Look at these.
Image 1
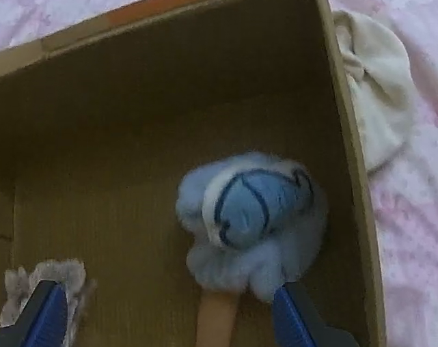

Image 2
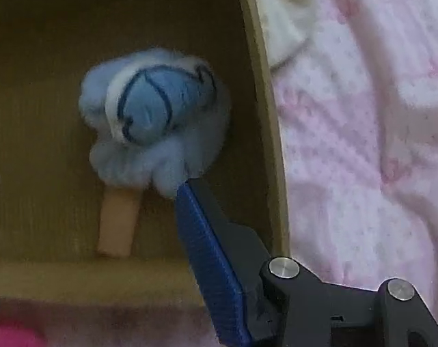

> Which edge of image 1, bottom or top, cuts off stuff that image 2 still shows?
Bottom
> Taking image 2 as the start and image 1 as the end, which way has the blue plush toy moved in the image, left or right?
Right
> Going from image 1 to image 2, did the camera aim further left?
No
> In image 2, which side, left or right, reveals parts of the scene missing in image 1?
Right
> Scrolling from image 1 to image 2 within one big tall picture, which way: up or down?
Down
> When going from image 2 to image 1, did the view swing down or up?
Up
